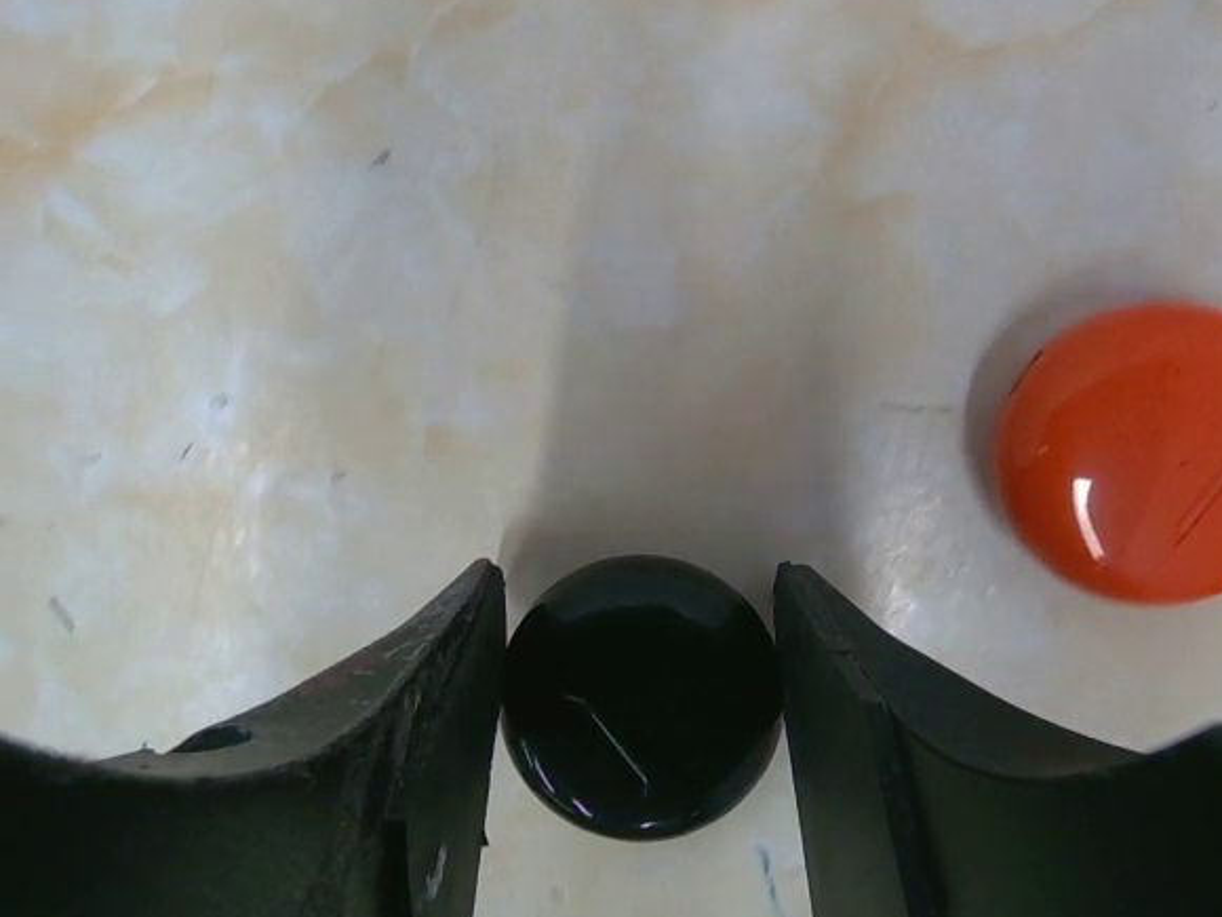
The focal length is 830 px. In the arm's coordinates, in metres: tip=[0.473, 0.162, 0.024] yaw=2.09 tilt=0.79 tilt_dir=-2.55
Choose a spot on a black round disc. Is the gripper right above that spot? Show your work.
Black round disc: pixel (639, 686)
Spot straight below the gripper: (653, 578)
Offset right in the image ~ 0.000 m
Offset up in the image ~ -0.012 m
Image right, in the arm's axes = (cos(yaw), sin(yaw)) = (cos(2.09), sin(2.09)) = (-0.496, 0.868)
Image up, in the arm's axes = (-sin(yaw), cos(yaw)) = (-0.868, -0.496)
Move = offset right * image right + offset up * image up = 0.000 * (-0.496, 0.868) + (-0.012) * (-0.868, -0.496) = (0.010, 0.006) m
New position = tip + move = (0.473, 0.162) + (0.010, 0.006) = (0.483, 0.168) m
Length of the move = sqrt(0.010**2 + 0.006**2) = 0.012 m
Lined up (within 0.02 m)? 0.012 < 0.02, so yes
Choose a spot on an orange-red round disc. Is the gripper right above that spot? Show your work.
Orange-red round disc: pixel (1159, 443)
Spot straight below the gripper: (653, 578)
Offset right in the image ~ 0.079 m
Offset up in the image ~ 0.027 m
Image right, in the arm's axes = (cos(yaw), sin(yaw)) = (cos(2.09), sin(2.09)) = (-0.496, 0.868)
Image up, in the arm's axes = (-sin(yaw), cos(yaw)) = (-0.868, -0.496)
Move = offset right * image right + offset up * image up = 0.079 * (-0.496, 0.868) + 0.027 * (-0.868, -0.496) = (-0.063, 0.055) m
New position = tip + move = (0.473, 0.162) + (-0.063, 0.055) = (0.410, 0.217) m
Length of the move = sqrt((-0.063)**2 + 0.055**2) = 0.084 m
Lined up (within 0.02 m)? 0.084 >= 0.02, so no
